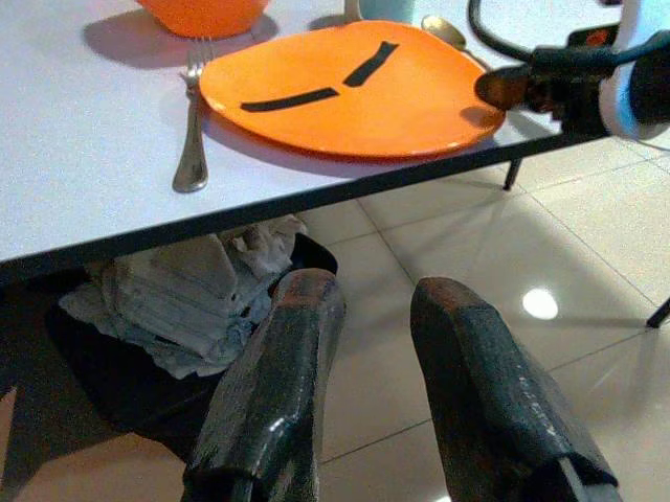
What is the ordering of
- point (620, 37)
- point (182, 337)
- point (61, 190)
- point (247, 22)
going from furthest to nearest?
point (182, 337) → point (247, 22) → point (61, 190) → point (620, 37)

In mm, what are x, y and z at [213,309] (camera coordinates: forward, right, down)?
(726, -212, 97)

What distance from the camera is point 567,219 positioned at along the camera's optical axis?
3.864 feet

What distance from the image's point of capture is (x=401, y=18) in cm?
42.5

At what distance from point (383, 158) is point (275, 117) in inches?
3.49

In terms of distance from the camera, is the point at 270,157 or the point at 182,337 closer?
the point at 270,157

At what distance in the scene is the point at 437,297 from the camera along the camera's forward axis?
0.272 feet

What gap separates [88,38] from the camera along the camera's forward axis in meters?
0.41

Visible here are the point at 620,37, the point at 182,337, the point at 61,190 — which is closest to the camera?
the point at 620,37

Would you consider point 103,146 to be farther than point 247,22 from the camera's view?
No

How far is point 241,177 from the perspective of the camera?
0.26 meters

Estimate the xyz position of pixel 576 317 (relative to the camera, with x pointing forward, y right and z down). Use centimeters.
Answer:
(95.9, 54.2, 14.8)

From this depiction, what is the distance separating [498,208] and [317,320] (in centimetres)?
122.9

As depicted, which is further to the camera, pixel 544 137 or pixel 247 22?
pixel 247 22

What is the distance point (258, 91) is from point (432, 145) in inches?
5.83

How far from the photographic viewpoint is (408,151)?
0.906 ft

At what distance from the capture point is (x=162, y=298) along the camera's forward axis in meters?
0.73

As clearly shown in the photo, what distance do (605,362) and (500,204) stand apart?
500 mm

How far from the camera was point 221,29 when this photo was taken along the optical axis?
404 millimetres

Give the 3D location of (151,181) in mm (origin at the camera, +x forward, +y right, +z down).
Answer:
(260, -114, -43)

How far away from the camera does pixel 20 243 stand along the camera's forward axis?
0.22 metres

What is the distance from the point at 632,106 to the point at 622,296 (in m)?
0.97

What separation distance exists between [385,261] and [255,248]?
1.262ft
